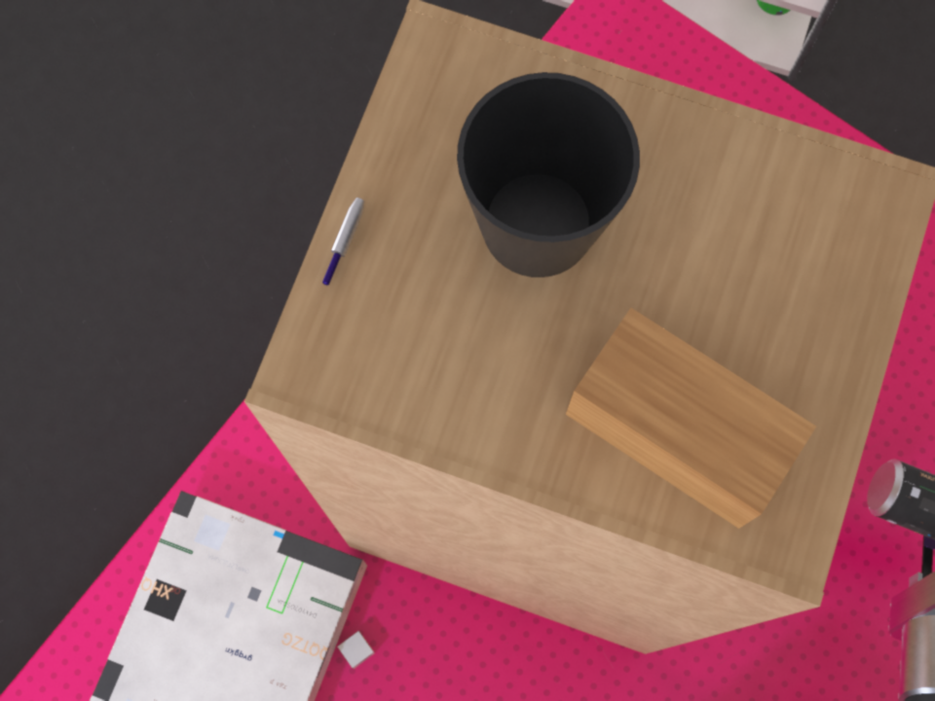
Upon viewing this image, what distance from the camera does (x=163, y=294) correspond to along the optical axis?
206.3 cm

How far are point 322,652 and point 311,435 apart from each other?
0.562 metres

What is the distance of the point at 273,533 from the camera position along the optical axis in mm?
1243

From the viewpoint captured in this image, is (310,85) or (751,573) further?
(310,85)

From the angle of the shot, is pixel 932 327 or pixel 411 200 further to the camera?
pixel 932 327

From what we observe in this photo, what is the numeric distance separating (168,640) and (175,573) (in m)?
0.061

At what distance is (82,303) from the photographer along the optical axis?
2.059 metres

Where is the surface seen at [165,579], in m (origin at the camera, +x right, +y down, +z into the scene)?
(-0.282, 0.214, 1.231)

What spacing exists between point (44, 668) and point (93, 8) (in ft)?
4.230

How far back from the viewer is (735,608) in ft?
2.486

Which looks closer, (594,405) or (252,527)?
(594,405)

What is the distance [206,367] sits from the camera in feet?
6.670

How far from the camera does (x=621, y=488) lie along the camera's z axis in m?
0.664

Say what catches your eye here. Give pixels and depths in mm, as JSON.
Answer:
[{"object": "plug", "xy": [345, 237], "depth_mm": 690}, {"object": "block", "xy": [689, 420], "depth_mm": 620}]

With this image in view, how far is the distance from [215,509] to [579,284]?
65.7 cm

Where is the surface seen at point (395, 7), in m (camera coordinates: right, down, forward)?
(-0.119, -0.570, 2.193)

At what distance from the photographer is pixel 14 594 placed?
1.943 metres

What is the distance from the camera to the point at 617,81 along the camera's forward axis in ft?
2.370
